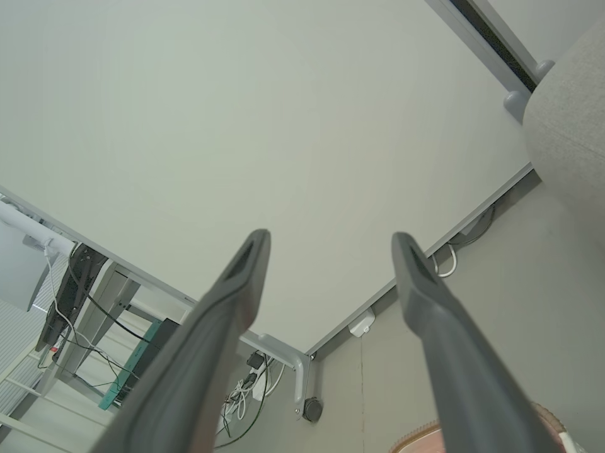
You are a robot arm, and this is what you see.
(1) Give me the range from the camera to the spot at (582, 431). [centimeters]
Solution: 38.3 centimeters
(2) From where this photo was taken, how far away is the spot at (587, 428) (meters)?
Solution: 0.379 meters
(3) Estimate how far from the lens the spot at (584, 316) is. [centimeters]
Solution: 46.4 centimeters
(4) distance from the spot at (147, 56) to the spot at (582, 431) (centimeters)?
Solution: 99.3 centimeters
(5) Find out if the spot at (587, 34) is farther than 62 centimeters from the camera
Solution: no
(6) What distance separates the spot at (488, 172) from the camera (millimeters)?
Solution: 685 millimeters
